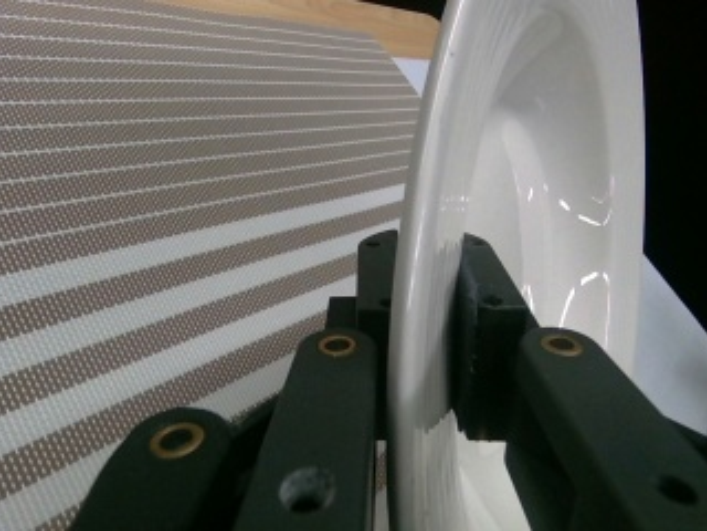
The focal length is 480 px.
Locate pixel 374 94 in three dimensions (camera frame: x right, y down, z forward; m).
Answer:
(0.016, -0.130, 0.364)

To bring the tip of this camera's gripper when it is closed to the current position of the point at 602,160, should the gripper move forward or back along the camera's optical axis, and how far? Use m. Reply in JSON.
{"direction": "forward", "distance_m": 0.062}

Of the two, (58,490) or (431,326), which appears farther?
(58,490)

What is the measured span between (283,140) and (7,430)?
19.2cm

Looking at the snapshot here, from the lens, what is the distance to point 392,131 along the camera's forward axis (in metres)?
0.349

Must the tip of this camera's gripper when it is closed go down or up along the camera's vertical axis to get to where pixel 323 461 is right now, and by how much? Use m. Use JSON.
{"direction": "down", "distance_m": 0.020}

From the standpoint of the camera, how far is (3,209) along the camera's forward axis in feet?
0.586

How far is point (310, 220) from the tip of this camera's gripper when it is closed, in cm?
15.4

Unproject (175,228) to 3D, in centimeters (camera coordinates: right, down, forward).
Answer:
(-7.7, -1.6, 21.2)

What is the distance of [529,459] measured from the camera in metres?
0.071

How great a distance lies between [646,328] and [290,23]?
1.264 ft

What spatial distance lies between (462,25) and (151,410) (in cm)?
15.7

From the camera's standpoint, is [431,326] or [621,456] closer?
[621,456]

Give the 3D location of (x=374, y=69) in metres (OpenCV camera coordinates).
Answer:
(0.017, -0.157, 0.383)

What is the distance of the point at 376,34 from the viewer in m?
0.448

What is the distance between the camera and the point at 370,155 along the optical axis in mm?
319

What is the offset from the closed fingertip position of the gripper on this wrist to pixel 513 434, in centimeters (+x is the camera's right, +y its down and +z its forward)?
(1.2, 2.6, -3.4)

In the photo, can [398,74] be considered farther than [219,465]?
Yes

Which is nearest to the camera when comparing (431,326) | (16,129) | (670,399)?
(431,326)

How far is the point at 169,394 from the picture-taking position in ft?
0.577

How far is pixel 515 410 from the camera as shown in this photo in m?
0.075

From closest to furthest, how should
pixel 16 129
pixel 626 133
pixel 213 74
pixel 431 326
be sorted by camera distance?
pixel 431 326 < pixel 626 133 < pixel 16 129 < pixel 213 74

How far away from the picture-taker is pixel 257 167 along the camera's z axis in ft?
0.847

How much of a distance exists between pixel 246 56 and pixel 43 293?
197 mm

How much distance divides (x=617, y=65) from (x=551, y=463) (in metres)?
0.158

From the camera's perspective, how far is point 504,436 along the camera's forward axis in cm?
8.3

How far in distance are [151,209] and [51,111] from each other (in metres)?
0.059
